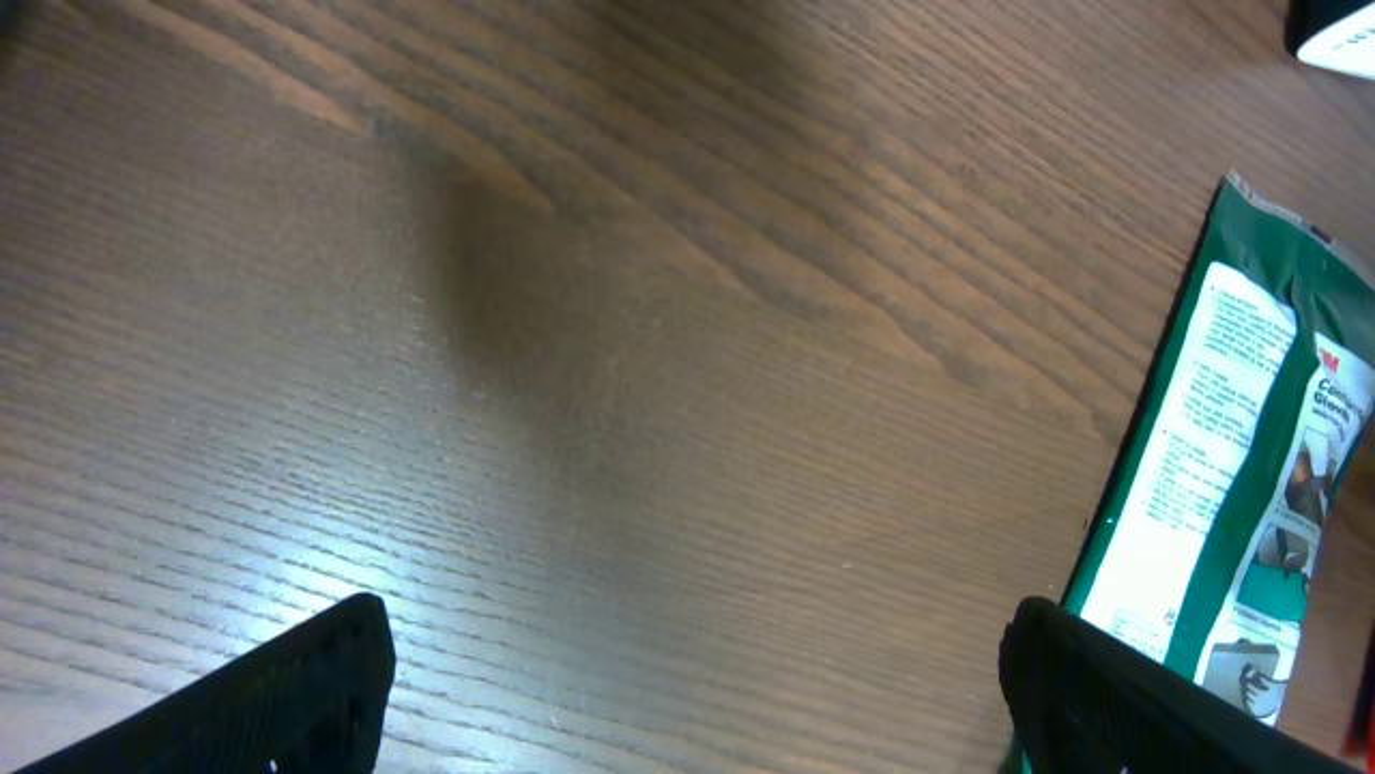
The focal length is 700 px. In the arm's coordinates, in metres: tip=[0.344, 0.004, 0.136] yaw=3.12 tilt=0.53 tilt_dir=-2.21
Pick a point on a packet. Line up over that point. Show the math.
Packet: pixel (1191, 577)
Spot straight below the gripper: (552, 472)
Error right in the image: about 0.284 m
Error up in the image: about -0.058 m
Image right, in the arm's axes = (cos(yaw), sin(yaw)) = (cos(3.12), sin(3.12)) = (-1.000, 0.022)
Image up, in the arm's axes = (-sin(yaw), cos(yaw)) = (-0.022, -1.000)
Move = error right * image right + error up * image up = 0.284 * (-1.000, 0.022) + (-0.058) * (-0.022, -1.000) = (-0.283, 0.064) m
Target = tip + move = (0.344, 0.004) + (-0.283, 0.064) = (0.061, 0.068) m
Distance to move = sqrt((-0.283)^2 + 0.064^2) = 0.290 m
Already lined up (within 0.02 m)? 0.290 >= 0.02, so no
